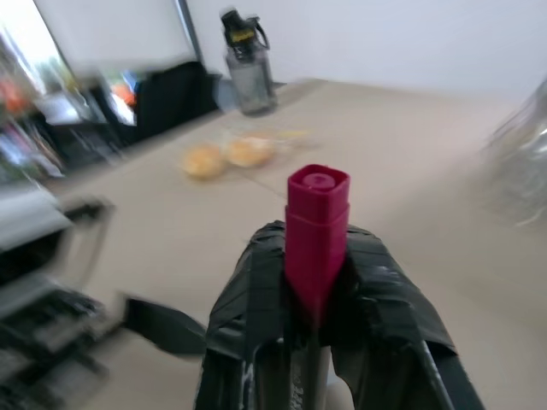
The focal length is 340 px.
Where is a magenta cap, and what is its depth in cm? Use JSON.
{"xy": [316, 229], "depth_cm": 5.9}
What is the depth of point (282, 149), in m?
0.51
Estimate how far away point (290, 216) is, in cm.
6.1
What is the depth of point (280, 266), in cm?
6.6
